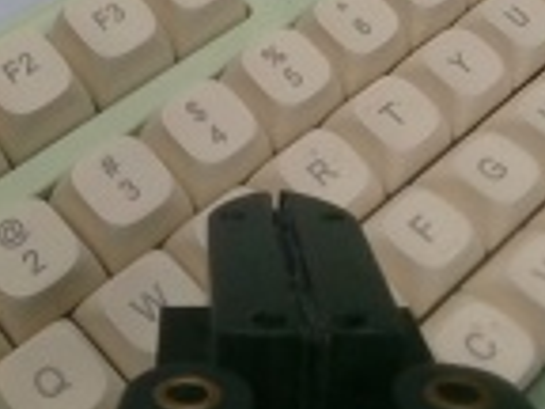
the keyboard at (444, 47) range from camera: 16.0 cm.
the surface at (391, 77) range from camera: 15.4 cm.
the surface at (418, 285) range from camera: 13.3 cm.
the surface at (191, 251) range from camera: 13.0 cm.
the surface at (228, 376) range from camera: 7.0 cm.
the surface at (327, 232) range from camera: 8.9 cm.
